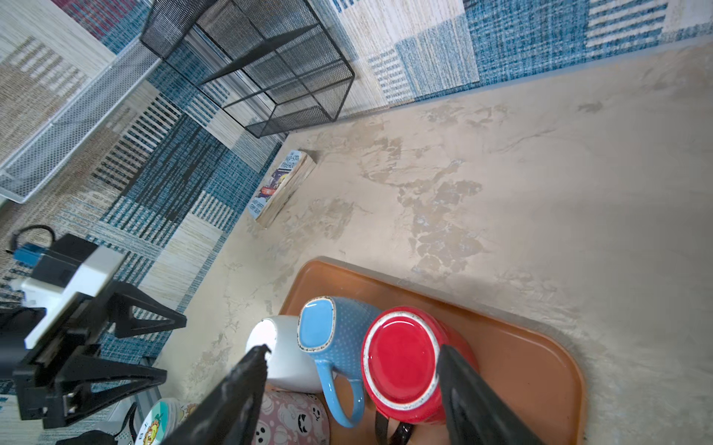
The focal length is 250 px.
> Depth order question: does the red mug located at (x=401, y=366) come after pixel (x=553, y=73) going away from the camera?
No.
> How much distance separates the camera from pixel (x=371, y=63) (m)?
0.519
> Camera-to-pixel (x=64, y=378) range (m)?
0.211
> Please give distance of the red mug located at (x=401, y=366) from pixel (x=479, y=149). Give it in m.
0.304
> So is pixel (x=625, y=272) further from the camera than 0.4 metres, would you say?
No.
